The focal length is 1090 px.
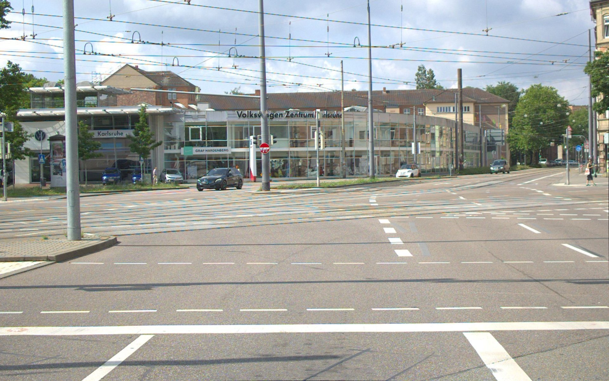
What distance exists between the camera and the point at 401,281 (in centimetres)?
1490

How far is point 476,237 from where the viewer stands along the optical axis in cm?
2363

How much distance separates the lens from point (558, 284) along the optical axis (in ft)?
47.4

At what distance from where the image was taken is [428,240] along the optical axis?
74.8 feet

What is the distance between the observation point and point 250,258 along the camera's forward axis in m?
18.8

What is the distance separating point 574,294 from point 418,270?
3.54 metres

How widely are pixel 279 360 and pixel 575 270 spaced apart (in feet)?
29.4

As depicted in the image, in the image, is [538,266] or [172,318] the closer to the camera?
[172,318]

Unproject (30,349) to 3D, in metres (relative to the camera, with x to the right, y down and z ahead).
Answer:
(-2.26, 1.34, 9.04)

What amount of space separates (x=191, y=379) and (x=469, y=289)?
6.71 m

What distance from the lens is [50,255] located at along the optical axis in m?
17.3

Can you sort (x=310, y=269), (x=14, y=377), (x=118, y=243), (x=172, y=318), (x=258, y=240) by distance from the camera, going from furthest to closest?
(x=258, y=240), (x=118, y=243), (x=310, y=269), (x=172, y=318), (x=14, y=377)

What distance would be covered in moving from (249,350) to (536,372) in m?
2.39

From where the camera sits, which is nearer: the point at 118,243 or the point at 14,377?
the point at 14,377

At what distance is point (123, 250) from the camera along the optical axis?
19709mm

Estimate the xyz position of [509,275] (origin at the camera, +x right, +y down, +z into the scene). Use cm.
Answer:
(300, 128, 1575)

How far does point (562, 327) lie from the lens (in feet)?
34.7

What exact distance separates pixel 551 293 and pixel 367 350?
4.85 metres

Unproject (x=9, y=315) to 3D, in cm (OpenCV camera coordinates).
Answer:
(-304, 133, 1131)

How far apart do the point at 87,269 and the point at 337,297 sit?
16.4 feet

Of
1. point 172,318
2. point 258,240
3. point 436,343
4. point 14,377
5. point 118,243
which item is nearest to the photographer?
point 14,377

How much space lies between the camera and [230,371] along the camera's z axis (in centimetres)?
829
